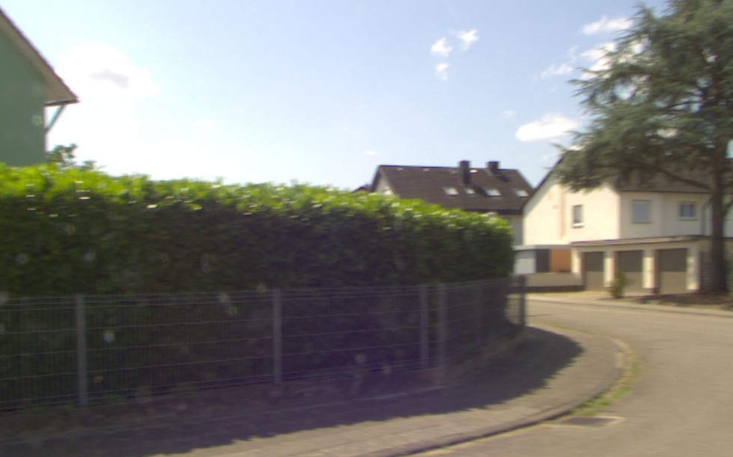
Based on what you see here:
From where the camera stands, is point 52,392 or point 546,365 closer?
point 52,392

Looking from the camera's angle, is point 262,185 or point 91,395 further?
point 262,185

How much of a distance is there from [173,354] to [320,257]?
207 centimetres

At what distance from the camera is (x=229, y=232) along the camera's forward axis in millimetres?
8207

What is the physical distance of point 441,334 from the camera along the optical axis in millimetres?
10773

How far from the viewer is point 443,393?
9036mm

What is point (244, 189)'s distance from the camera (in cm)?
893

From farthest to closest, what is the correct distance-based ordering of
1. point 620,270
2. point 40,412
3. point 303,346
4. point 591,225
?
point 591,225 > point 620,270 > point 303,346 > point 40,412

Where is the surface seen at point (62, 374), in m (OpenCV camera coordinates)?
(-2.99, 1.38, 7.03)

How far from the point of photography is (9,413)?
259 inches

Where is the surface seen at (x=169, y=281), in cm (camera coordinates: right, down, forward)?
(-212, 55, 781)

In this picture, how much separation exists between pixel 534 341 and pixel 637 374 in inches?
145

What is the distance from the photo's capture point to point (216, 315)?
798 cm

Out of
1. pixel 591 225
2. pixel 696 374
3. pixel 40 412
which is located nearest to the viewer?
pixel 40 412

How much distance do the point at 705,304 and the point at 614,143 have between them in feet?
21.4

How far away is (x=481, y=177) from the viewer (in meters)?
73.1

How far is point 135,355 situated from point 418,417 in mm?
3002

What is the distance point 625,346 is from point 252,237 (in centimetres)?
977

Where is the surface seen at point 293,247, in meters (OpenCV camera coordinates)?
(-0.85, 0.22, 8.56)

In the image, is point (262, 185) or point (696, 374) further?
point (696, 374)

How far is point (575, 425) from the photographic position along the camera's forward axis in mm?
7804

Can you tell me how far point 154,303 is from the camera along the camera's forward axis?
768 cm

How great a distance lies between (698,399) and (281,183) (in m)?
5.72
